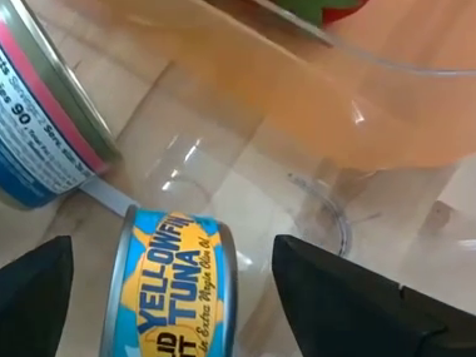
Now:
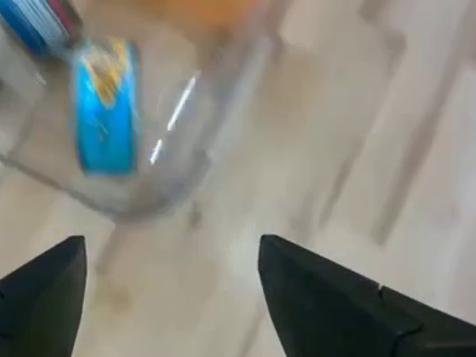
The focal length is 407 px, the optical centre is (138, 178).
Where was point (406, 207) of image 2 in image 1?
out of view
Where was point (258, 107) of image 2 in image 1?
hidden
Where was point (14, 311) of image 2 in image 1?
on the gripper
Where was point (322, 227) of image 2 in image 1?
out of view
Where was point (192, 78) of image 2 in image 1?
hidden
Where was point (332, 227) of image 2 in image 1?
out of view
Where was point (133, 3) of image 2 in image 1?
[208, 103]
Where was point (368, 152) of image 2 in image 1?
out of view
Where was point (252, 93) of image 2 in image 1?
hidden
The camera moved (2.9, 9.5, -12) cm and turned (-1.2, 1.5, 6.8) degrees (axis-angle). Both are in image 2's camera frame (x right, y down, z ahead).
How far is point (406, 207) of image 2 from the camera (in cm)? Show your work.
In image 1: out of view, so can't triangulate
Depth by eye ≈ 28.6 cm
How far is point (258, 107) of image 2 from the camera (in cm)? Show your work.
In image 1: hidden, so can't triangulate
Depth by eye ≈ 30.4 cm
